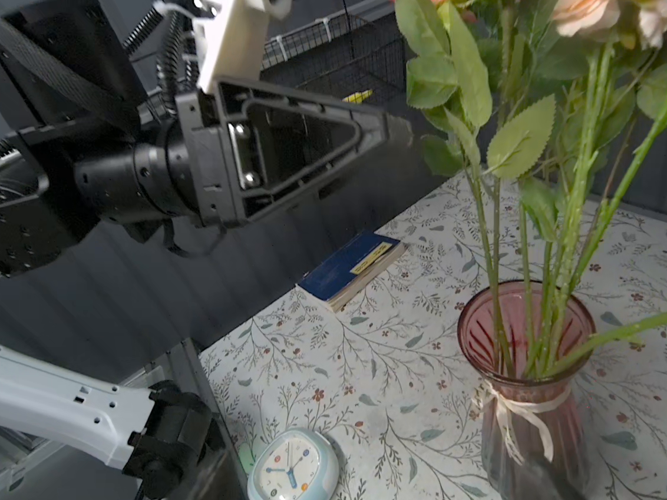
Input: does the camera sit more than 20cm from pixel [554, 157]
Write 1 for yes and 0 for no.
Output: 1
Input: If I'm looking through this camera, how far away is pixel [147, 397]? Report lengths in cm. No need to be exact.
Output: 46
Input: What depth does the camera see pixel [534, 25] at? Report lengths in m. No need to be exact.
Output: 0.21
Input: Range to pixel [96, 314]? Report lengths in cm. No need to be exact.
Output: 70
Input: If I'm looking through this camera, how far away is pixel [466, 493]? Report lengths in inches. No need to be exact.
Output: 16
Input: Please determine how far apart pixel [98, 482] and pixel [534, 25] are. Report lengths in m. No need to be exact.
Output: 0.74
